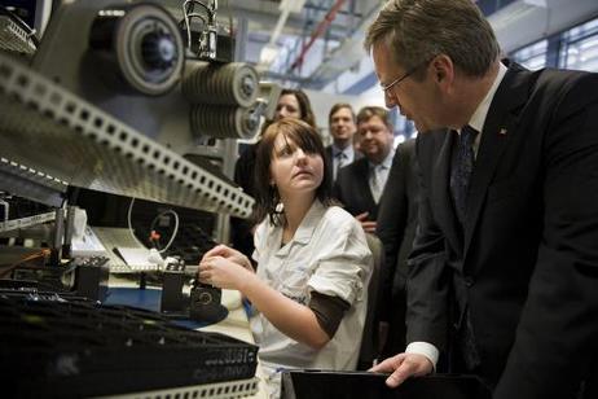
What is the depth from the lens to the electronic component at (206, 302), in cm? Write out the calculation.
Opposite edges: (208, 284), (208, 323)
Real size parallel to the image plane ≈ 10.3 cm
Size in pixels = 323 - 284 = 39 px
Focal length ≈ 510 px
Distance from the camera = focal length × real size / size in pixels = 510 × 10.3 / 39 = 134.7 cm
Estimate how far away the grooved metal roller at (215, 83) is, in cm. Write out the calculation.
Opposite edges: (182, 79), (258, 86)
Real size parallel to the image plane ≈ 8.9 cm
Size in pixels = √((258 - 182)² + (86 - 79)²) = 76 px
Distance from the camera = focal length × real size / size in pixels = 510 × 8.9 / 76 = 59.7 cm
